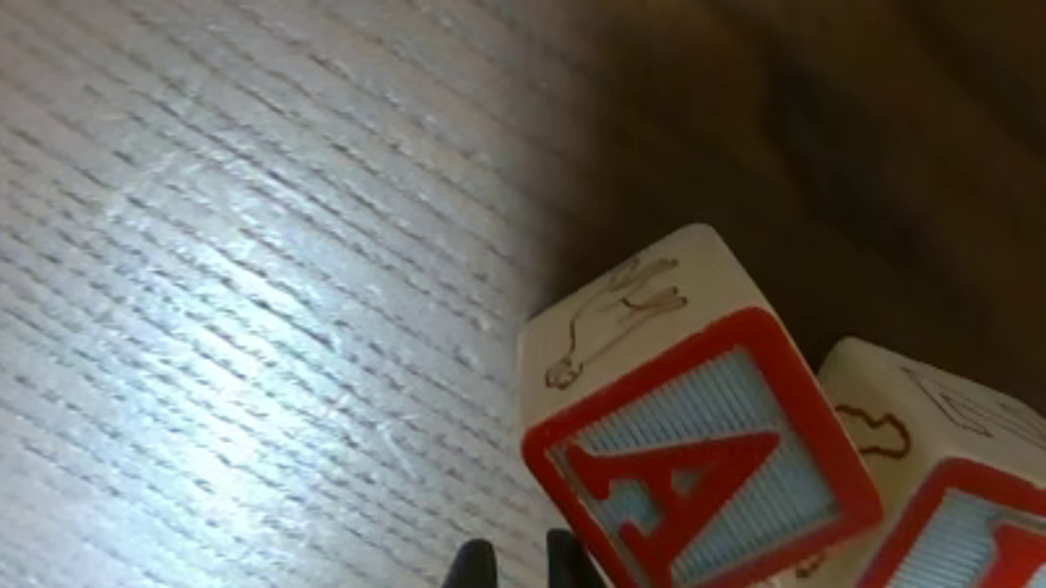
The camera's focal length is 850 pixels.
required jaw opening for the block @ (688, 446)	2.8 cm.
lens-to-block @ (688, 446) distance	8.4 cm.
